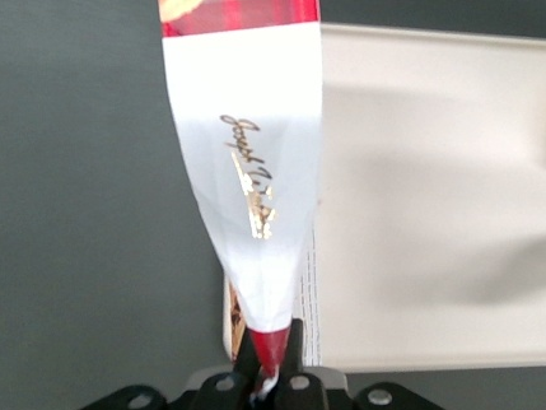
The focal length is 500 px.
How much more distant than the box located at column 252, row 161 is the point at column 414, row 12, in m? 0.221 meters
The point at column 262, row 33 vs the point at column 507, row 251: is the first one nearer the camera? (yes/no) yes
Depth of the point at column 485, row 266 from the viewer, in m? 0.397 meters
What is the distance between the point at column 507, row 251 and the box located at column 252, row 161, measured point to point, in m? 0.339 meters
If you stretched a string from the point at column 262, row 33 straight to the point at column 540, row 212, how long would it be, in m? 0.352 meters
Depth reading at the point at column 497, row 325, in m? 0.410 meters
